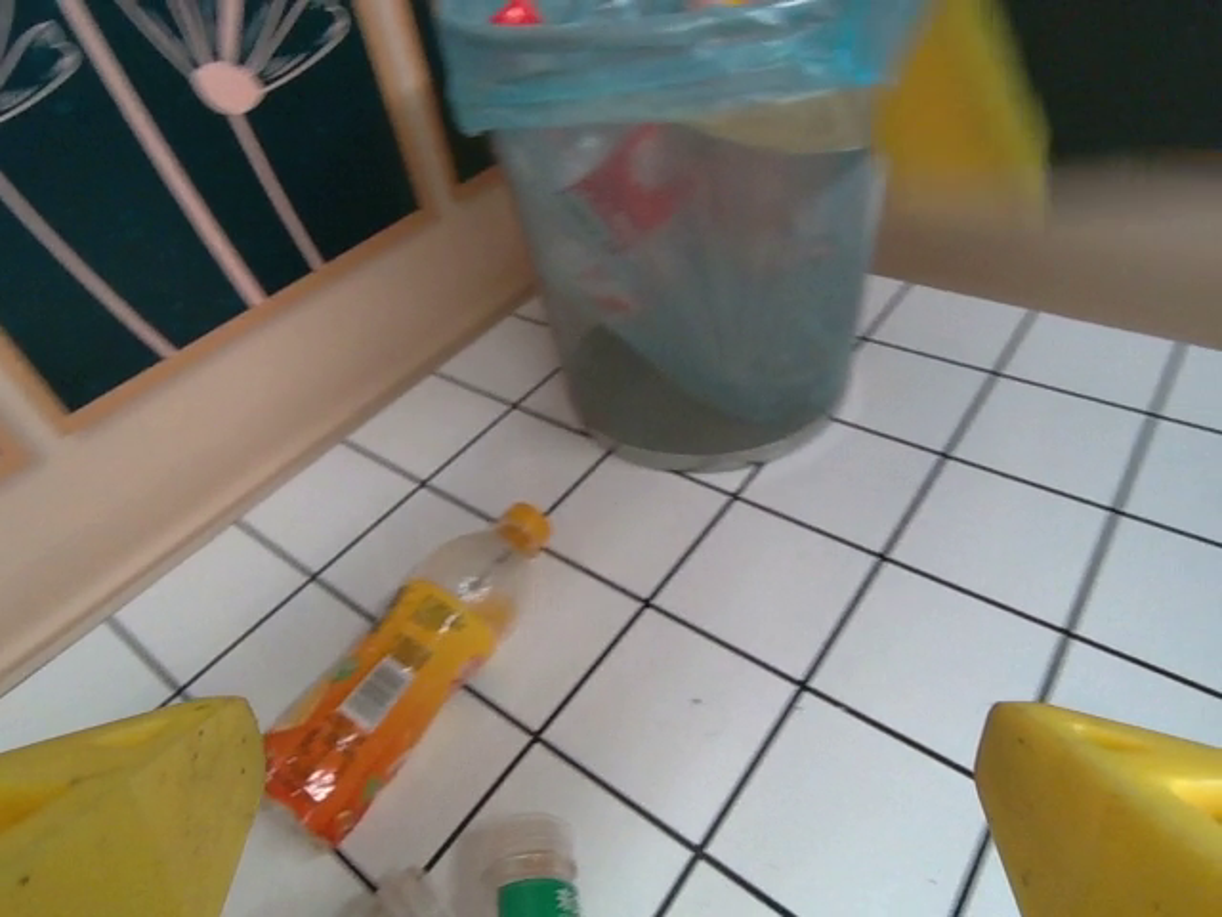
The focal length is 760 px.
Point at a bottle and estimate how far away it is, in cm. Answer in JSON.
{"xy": [340, 744], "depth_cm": 34.4}
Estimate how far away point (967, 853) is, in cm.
32.3
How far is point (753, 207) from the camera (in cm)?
37.1
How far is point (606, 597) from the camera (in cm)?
45.1
